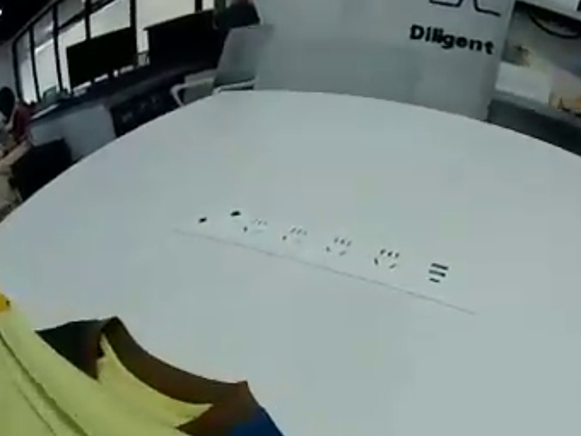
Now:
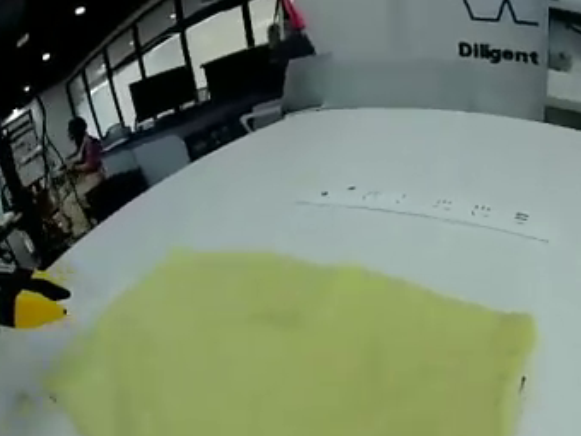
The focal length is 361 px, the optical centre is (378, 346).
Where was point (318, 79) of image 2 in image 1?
[256, 53]
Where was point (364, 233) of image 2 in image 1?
[236, 290]
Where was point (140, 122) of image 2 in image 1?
[75, 87]
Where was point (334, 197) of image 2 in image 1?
[212, 226]
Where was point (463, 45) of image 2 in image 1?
[416, 27]
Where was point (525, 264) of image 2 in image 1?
[429, 352]
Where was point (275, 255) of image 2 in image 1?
[132, 321]
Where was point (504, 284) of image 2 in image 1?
[397, 388]
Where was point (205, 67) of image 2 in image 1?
[149, 30]
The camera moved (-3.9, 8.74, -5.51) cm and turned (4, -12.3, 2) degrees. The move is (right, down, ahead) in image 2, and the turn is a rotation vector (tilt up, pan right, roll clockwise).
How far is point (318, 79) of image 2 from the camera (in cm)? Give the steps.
Same point in image 1: (256, 53)
Lens distortion: too large to triangulate
Depth ≈ 168.1 cm
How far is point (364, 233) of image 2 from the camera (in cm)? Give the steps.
Same point in image 1: (236, 290)
Lens distortion: too large to triangulate
Depth ≈ 33.4 cm
